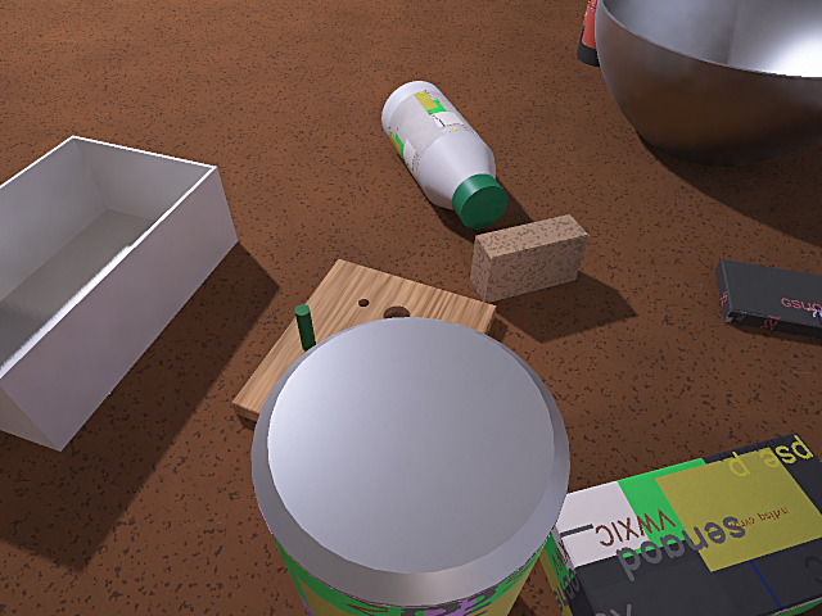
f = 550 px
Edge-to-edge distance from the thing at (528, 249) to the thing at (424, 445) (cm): 12.0 centimeters
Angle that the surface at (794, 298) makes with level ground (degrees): 0 degrees
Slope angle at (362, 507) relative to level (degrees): 0 degrees
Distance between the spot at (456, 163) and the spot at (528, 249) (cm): 7.5 centimeters
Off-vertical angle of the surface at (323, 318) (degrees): 90 degrees
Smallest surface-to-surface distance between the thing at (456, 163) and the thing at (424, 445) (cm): 16.6 centimeters
